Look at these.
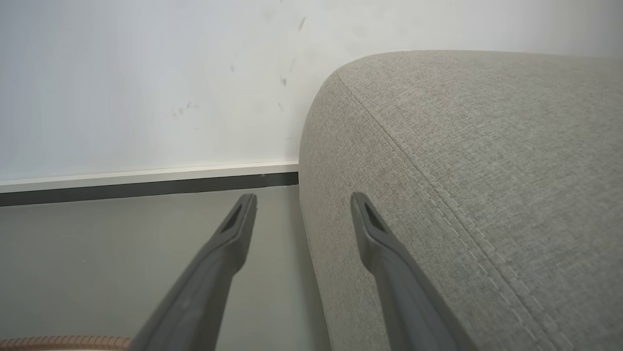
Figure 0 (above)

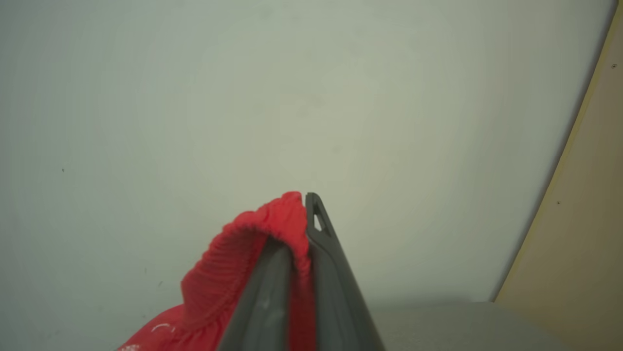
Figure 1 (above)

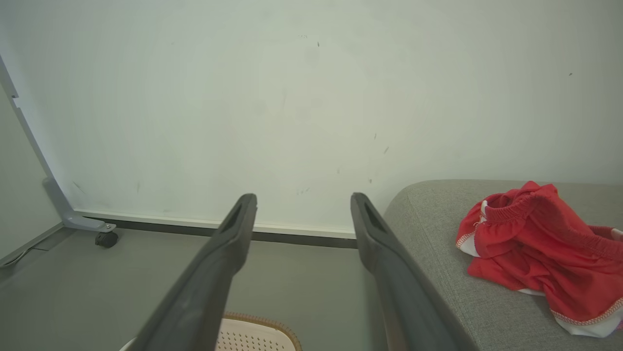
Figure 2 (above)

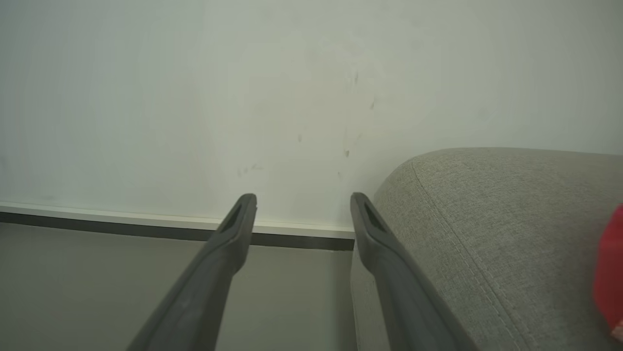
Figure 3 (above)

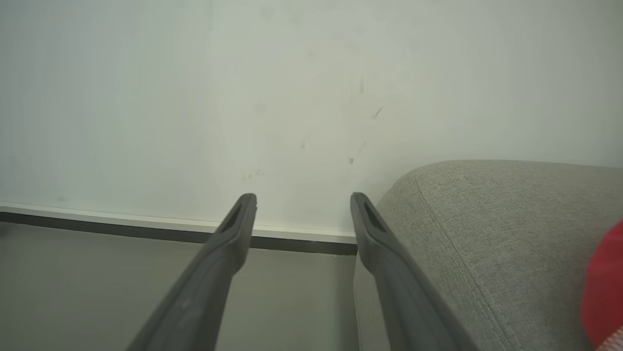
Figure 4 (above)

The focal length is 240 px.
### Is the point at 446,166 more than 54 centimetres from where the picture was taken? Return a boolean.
False

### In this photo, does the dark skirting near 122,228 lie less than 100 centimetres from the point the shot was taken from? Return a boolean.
True

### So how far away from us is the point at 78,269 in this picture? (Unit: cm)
I'd estimate 48.6 centimetres.

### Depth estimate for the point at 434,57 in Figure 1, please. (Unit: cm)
39.5 centimetres or so.

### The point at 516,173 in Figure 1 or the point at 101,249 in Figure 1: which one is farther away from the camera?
The point at 516,173 in Figure 1 is farther.

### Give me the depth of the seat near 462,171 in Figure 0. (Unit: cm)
That's 12.2 centimetres.

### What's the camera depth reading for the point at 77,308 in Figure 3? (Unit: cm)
40.4 centimetres, roughly.

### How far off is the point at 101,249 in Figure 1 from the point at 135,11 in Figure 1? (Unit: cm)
Estimated: 39.6 centimetres.

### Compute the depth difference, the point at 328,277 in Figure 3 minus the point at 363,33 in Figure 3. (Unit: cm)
Roughly 16.6 centimetres farther from the camera.

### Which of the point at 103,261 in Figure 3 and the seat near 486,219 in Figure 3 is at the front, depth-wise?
The seat near 486,219 in Figure 3 sits closer.

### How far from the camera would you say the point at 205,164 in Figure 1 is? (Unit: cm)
Around 40.0 centimetres.

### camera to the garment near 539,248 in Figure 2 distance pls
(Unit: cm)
22.5 centimetres from the camera.

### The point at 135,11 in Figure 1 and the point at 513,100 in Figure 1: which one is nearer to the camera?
Closer: the point at 135,11 in Figure 1

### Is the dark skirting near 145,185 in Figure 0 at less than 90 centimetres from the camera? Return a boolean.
True

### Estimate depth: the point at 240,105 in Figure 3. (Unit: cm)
Maybe 38.3 centimetres.

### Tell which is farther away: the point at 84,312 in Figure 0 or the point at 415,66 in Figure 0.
The point at 84,312 in Figure 0 sits farther back.

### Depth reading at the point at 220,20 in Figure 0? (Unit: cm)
About 34.4 centimetres.

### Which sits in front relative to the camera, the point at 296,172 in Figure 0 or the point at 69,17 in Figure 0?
Should be the point at 69,17 in Figure 0.

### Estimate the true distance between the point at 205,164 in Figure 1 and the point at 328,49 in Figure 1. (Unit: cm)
Around 27.5 centimetres, point to point.

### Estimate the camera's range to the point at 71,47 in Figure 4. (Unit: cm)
35.4 centimetres, roughly.

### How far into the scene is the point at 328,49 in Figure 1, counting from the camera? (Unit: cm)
Somewhere near 37.2 centimetres.

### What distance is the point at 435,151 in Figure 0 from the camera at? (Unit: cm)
13.6 centimetres.

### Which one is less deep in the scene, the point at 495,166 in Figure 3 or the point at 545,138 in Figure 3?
The point at 495,166 in Figure 3 is the nearer one.

